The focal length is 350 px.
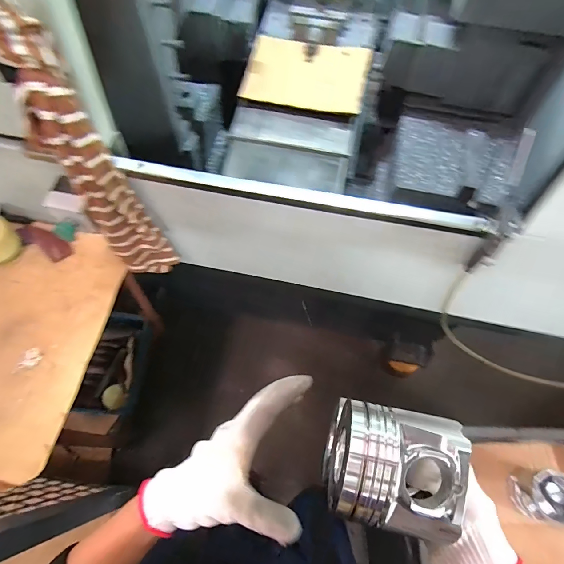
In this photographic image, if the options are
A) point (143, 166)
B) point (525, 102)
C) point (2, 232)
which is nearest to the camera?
point (143, 166)

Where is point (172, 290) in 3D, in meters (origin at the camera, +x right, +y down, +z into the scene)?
(-0.404, 0.045, 1.278)

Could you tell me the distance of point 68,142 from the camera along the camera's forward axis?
1.564 feet

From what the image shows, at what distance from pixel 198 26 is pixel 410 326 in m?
1.07

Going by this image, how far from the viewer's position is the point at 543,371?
1311 millimetres

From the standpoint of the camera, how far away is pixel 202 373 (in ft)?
4.46

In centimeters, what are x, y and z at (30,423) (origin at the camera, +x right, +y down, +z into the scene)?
(-46.4, 26.3, 59.7)

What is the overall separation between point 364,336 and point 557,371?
72.7cm

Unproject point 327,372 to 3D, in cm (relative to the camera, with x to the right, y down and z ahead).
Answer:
(18.8, 38.4, 139.7)

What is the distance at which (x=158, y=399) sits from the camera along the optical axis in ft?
4.26

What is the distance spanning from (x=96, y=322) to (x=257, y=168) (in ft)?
1.45

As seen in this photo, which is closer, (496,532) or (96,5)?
(496,532)

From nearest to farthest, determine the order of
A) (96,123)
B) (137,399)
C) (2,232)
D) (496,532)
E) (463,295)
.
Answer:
(496,532)
(96,123)
(2,232)
(463,295)
(137,399)

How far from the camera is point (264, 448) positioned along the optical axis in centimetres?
134.2

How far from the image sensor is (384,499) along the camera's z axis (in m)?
0.23

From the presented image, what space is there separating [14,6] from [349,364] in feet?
4.22

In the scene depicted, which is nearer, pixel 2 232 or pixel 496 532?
pixel 496 532

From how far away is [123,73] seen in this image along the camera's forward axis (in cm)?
65.7

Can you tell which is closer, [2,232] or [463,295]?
[2,232]

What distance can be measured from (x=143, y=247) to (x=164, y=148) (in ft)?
0.87

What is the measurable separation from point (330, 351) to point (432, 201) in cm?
73.9

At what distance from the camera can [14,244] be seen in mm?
754

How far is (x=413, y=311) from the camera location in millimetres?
1282
